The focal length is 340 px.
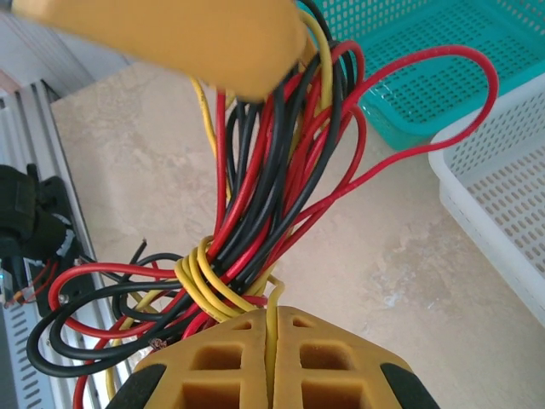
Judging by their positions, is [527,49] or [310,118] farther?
[527,49]

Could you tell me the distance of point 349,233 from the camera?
0.421 m

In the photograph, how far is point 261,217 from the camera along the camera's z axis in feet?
0.340

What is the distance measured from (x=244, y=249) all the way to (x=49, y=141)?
0.565 meters

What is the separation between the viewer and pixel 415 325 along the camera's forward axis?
37.2cm

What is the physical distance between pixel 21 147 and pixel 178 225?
316 mm

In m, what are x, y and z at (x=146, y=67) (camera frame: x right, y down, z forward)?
(-0.216, -0.233, 0.578)

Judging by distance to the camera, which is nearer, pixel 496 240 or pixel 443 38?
pixel 496 240

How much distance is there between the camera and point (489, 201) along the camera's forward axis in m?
0.408

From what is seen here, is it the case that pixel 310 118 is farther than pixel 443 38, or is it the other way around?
pixel 443 38

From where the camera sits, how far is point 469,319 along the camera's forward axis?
0.367m

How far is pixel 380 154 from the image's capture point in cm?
45.7

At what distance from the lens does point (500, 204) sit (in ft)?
1.328

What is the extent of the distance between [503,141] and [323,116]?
401 mm

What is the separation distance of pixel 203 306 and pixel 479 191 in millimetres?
423

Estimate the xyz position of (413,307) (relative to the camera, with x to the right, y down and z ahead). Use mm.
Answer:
(162, 119, 379)

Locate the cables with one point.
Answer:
(256, 214)

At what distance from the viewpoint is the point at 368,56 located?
521 mm
